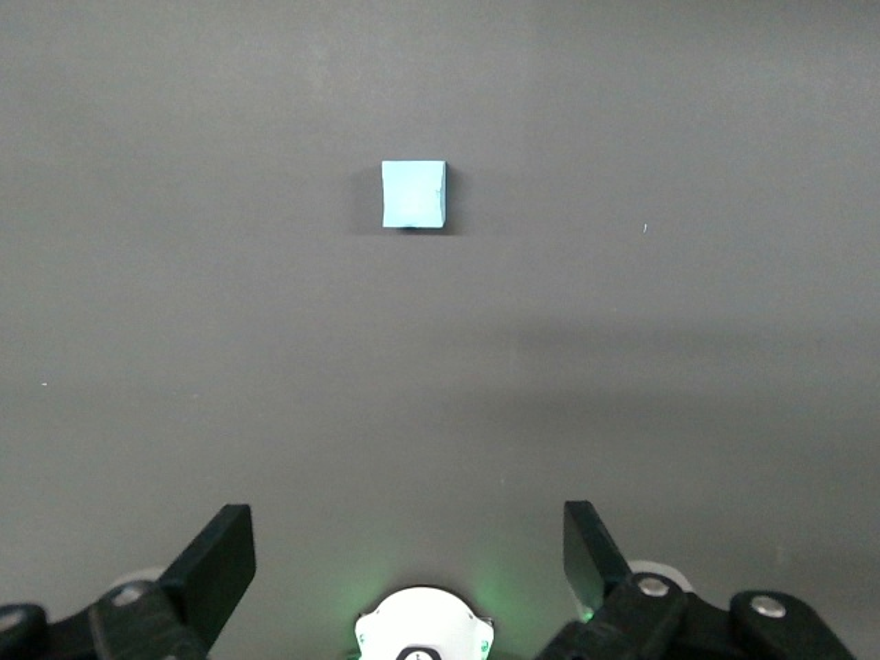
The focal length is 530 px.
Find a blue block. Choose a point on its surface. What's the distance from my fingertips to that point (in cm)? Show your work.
Where the fingertips would meet: at (410, 537), depth ≈ 16.4 cm
Blue block: at (414, 184), depth ≈ 52.8 cm
Forward = object depth - fingertip depth = 52.8 - 16.4 = 36.4 cm
Right of the fingertips ≈ -1.9 cm
Down from the fingertips ≈ -21.2 cm
Total distance = sqrt(forward^2 + right^2 + down^2) = sqrt(36.4^2 + (-1.9)^2 + (-21.2)^2) = 42.2 cm
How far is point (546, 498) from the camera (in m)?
0.654
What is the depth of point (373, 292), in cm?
59.2
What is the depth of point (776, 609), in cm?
9.5
